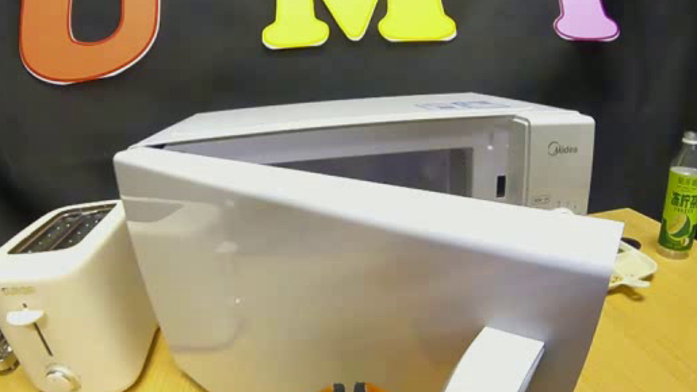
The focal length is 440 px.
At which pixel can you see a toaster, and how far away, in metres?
(66, 319), 0.287 metres

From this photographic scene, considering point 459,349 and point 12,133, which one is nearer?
point 459,349

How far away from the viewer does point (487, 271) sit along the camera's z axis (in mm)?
123

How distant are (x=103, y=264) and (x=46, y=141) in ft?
1.461

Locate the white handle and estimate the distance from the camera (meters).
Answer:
(493, 387), 0.109 meters

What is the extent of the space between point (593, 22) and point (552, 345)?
903mm

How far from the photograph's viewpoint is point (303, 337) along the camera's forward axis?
189 mm

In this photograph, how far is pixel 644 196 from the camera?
0.857 meters

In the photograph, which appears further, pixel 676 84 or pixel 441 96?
pixel 676 84

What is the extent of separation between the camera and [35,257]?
0.302 m

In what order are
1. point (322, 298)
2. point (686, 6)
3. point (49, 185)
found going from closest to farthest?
point (322, 298)
point (49, 185)
point (686, 6)

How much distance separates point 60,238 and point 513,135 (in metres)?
0.432

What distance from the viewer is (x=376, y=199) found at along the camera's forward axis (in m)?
0.156

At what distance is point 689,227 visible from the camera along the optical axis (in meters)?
0.478

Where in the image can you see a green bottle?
[685, 192]

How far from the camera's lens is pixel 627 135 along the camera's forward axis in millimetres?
811

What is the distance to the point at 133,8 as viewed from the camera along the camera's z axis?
1.988 feet

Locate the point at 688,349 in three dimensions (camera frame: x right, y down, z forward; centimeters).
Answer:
(35.0, 17.8, 31.7)

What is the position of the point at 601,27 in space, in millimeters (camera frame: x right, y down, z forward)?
(534, -413, 743)

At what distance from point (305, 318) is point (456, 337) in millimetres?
74

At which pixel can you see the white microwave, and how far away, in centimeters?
(432, 133), 34.9 centimeters
